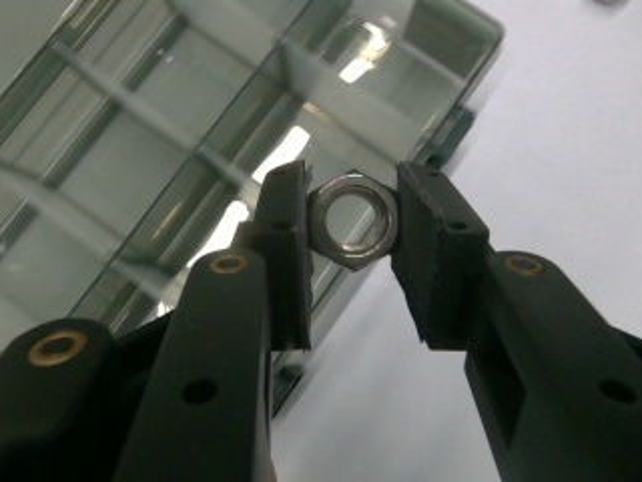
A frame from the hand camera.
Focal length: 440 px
Determine the physical width of the small silver nut.
A: 1.7 in
B: 0.8 in
C: 0.4 in
D: 0.2 in
Answer: B
